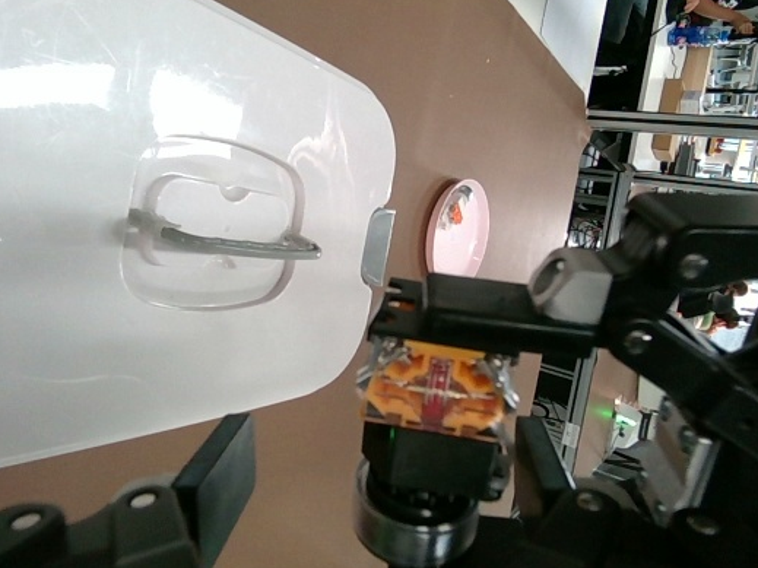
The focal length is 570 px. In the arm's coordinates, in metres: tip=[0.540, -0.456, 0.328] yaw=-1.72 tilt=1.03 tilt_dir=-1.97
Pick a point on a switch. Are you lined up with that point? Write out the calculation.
Switch: at (437, 456)
Where the gripper would land if lowered straight down: (377, 454)
Gap right in the image ≈ 0.010 m
Gap up in the image ≈ -0.001 m
Image right, in the arm's axes = (cos(yaw), sin(yaw)) = (cos(-1.72), sin(-1.72)) = (-0.149, -0.989)
Image up, in the arm's axes = (-sin(yaw), cos(yaw)) = (0.989, -0.149)
Move = gap right * image right + gap up * image up = 0.010 * (-0.149, -0.989) + (-0.001) * (0.989, -0.149) = (-0.002, -0.010) m
Target = tip + move = (0.540, -0.456) + (-0.002, -0.010) = (0.538, -0.466) m
Distance to move = sqrt((-0.002)^2 + (-0.010)^2) = 0.010 m
Lined up (within 0.02 m)? 0.010 < 0.02, so yes
